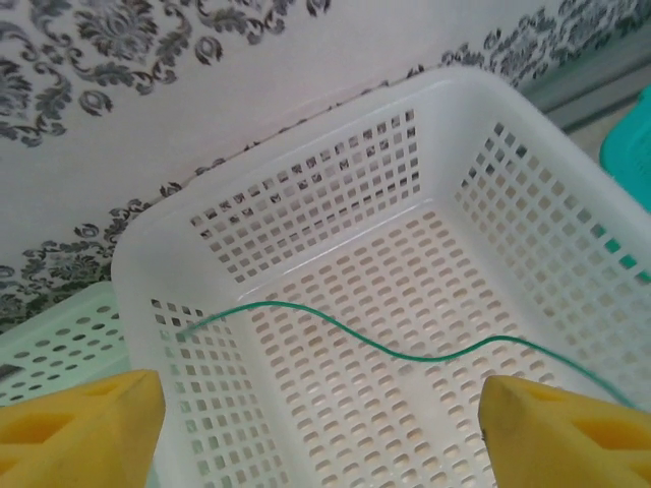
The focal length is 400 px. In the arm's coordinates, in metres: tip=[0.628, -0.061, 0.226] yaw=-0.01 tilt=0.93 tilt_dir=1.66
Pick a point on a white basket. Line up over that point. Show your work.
White basket: at (529, 194)
Spot straight below the gripper: (360, 430)
Gap right in the picture ≈ 0.113 m
Gap up in the picture ≈ 0.130 m
Picture right, in the arm's axes = (cos(yaw), sin(yaw)) = (cos(-0.01), sin(-0.01)) = (1.000, -0.010)
Picture up, in the arm's axes = (-sin(yaw), cos(yaw)) = (0.010, 1.000)
Move = gap right * picture right + gap up * picture up = 0.113 * (1.000, -0.010) + 0.130 * (0.010, 1.000) = (0.114, 0.129) m
Target = tip + move = (0.628, -0.061) + (0.114, 0.129) = (0.742, 0.068) m
Length of the move = sqrt(0.114^2 + 0.129^2) = 0.172 m
Lined up to begin with (within 0.02 m)? 0.172 >= 0.02, so no
